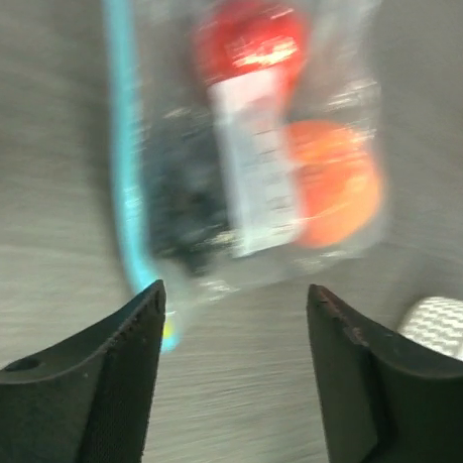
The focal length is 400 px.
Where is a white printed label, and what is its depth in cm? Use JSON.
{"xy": [266, 221], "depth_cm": 20.5}
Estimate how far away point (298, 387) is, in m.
0.387
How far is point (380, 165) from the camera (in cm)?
36.9
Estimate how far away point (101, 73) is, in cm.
20.3
